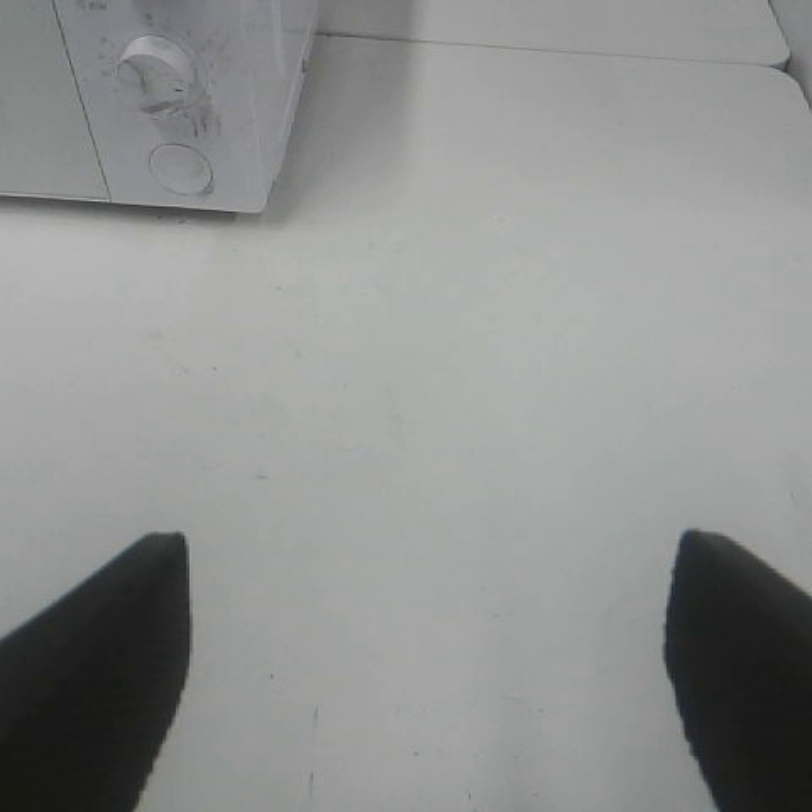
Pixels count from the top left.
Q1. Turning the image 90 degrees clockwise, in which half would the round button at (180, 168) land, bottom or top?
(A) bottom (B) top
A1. B

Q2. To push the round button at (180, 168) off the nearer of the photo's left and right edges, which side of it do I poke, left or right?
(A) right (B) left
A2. A

